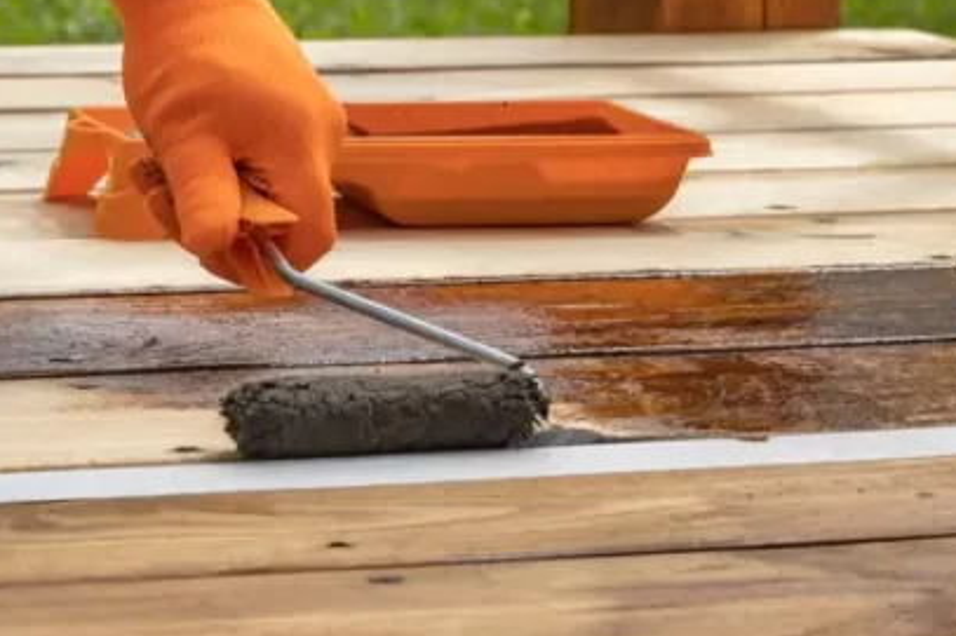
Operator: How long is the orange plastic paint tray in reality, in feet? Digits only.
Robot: 1.0
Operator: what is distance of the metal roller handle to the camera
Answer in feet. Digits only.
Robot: 4.5
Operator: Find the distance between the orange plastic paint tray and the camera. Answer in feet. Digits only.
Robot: 5.7
